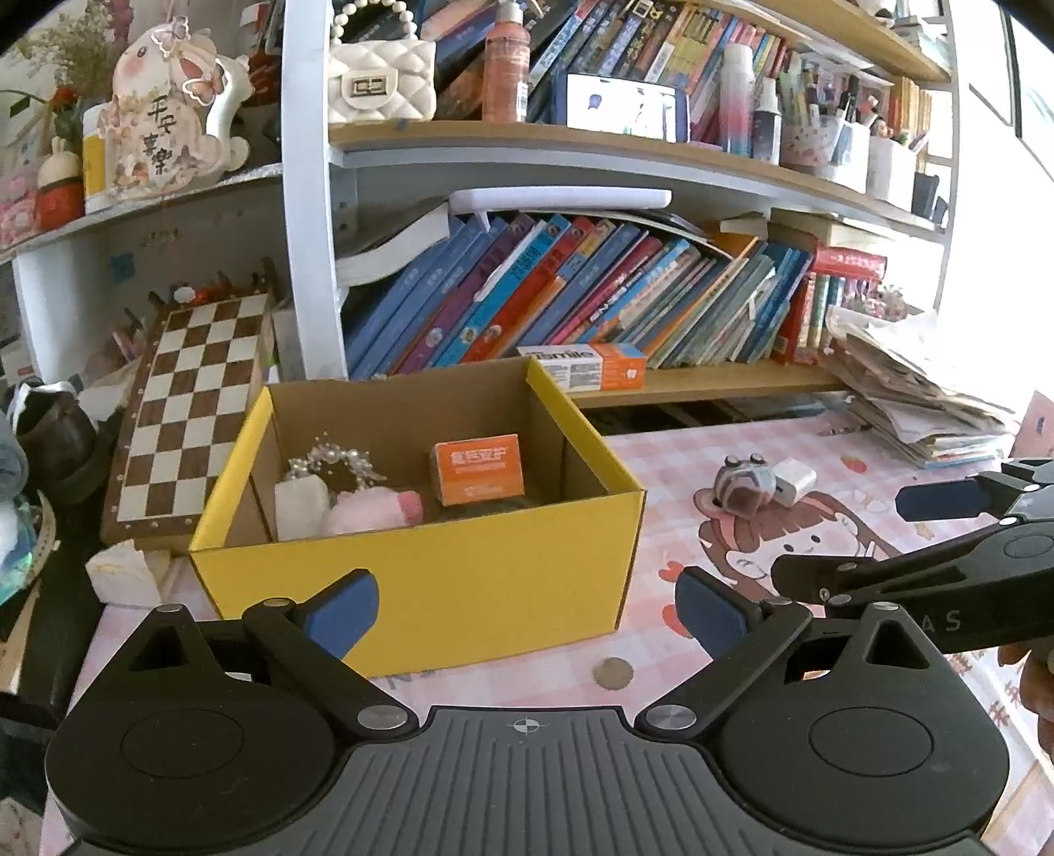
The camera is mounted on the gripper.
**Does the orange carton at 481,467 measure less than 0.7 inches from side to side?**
no

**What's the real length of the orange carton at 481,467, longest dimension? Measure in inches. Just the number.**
2.2

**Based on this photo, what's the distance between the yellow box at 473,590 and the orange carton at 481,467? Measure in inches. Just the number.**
3.3

